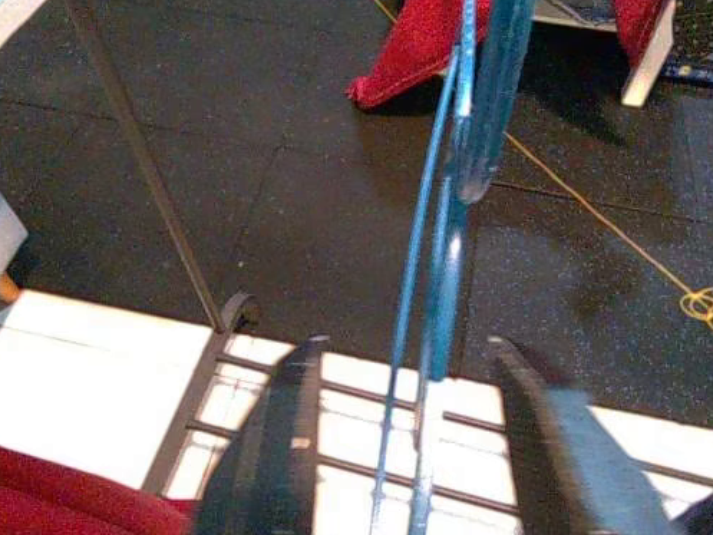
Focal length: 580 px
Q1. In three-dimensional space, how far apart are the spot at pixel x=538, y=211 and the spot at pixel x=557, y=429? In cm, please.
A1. 118.0 cm

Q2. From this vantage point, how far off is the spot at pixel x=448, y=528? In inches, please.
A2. 33.6 in

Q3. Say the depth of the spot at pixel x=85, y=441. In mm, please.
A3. 901 mm

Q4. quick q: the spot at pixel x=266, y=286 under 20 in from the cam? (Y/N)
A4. N

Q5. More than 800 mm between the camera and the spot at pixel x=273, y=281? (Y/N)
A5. Y

